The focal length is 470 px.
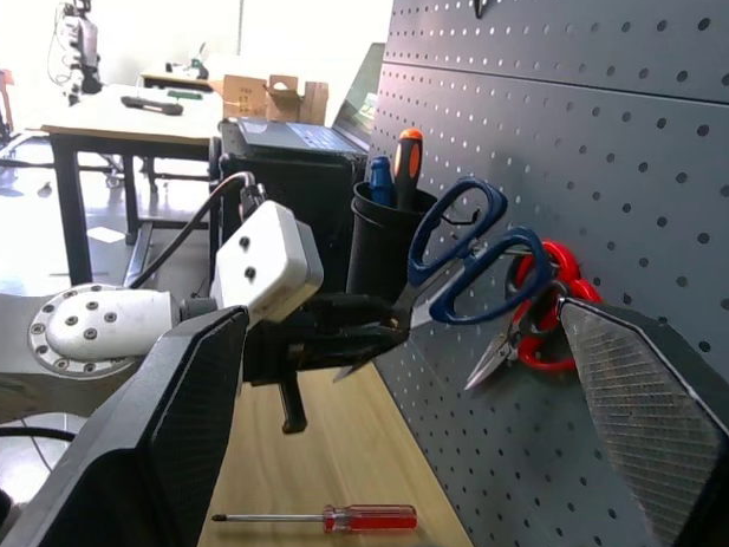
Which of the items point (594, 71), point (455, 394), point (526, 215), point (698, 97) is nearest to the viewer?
point (698, 97)

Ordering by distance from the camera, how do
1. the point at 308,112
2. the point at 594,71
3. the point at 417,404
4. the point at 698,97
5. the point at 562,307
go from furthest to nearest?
the point at 308,112 → the point at 417,404 → the point at 594,71 → the point at 698,97 → the point at 562,307

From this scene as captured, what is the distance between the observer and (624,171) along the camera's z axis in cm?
26.9

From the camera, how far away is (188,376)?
74 millimetres

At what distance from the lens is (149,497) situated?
0.208ft

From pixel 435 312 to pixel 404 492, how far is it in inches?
10.01

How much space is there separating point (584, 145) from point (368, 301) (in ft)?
0.55

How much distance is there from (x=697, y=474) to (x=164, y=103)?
1.47 metres

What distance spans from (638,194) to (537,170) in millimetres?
86

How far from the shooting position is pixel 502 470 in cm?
37.6

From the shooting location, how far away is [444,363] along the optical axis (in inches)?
18.21

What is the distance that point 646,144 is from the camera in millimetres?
256

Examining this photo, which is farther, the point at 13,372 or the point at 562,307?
the point at 13,372

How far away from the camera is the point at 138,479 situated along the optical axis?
0.202 ft

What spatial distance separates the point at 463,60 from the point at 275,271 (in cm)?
32.7

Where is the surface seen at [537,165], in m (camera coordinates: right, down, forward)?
(0.124, -0.077, 0.337)

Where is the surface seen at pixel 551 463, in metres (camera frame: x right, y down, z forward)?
(0.130, 0.133, 0.325)

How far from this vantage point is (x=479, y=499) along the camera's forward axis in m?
0.41

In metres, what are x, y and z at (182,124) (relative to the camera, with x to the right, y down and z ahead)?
(-0.457, -0.374, 1.162)

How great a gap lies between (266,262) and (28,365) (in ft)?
0.41

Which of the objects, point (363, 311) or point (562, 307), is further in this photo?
point (363, 311)

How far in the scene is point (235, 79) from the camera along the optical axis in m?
1.23

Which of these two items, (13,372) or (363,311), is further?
(363,311)
